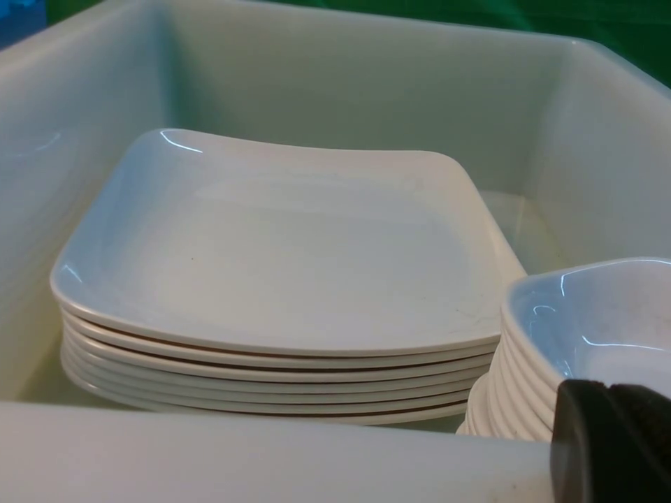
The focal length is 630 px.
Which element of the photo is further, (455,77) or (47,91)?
(455,77)

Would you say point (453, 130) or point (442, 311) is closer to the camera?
point (442, 311)

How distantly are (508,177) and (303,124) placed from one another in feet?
0.626

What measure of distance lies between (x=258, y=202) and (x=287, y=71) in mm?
186

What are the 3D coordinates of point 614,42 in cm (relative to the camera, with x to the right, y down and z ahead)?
(27.8, -20.9, 62.0)

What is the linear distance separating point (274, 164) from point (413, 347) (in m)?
0.197

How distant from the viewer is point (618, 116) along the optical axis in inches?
16.21

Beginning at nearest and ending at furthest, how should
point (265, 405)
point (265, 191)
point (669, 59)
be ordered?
point (265, 405)
point (265, 191)
point (669, 59)

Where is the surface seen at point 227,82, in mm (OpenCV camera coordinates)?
(-91, -144, 546)

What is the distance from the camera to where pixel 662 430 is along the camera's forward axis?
0.303ft

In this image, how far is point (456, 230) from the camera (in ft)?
1.259

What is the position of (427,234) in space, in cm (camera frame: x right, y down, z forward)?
(5.6, -1.0, 38.1)

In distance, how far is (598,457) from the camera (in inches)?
3.33

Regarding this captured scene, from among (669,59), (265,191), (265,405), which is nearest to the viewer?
(265,405)

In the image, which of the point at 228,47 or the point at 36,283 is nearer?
the point at 36,283

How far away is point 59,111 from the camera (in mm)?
353

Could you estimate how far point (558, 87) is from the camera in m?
0.521

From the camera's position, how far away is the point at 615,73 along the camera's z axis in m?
0.428

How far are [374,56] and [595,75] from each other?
177 mm

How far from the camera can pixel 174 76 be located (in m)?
0.537

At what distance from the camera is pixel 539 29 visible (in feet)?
2.009

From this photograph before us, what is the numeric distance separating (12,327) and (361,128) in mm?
339

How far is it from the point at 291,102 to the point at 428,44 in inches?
4.98
